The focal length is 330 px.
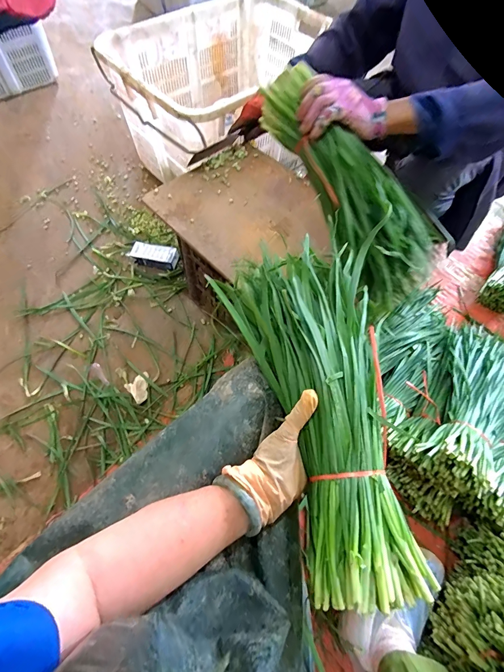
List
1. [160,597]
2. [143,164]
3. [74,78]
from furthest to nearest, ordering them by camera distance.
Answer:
[74,78]
[143,164]
[160,597]

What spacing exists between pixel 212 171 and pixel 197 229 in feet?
0.64

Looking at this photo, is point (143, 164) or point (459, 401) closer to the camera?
point (459, 401)

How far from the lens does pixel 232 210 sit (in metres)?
0.74

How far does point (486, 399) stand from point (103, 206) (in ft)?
4.03

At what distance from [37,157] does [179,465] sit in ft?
4.41

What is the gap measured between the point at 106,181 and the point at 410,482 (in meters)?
1.30

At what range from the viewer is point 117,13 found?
2025 millimetres

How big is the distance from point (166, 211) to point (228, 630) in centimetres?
72.7

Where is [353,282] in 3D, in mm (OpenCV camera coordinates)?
(133, -69, 436)

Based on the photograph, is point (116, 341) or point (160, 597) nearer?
point (160, 597)

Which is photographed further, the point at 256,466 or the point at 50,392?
the point at 50,392

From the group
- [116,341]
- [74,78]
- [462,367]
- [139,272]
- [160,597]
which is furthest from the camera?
[74,78]

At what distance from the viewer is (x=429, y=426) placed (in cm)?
71.4

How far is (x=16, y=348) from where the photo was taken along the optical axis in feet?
2.85

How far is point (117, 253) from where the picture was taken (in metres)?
1.03

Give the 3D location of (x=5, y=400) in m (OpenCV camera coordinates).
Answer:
(-0.595, 0.157, 0.804)

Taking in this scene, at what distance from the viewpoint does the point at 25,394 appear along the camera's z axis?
2.687 feet

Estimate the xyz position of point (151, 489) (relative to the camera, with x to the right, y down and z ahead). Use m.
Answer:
(-0.111, 0.170, 0.368)

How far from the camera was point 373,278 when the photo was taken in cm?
55.6

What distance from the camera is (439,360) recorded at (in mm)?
839

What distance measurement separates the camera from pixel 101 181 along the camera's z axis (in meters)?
1.19

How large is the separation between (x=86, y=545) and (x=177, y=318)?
2.240ft
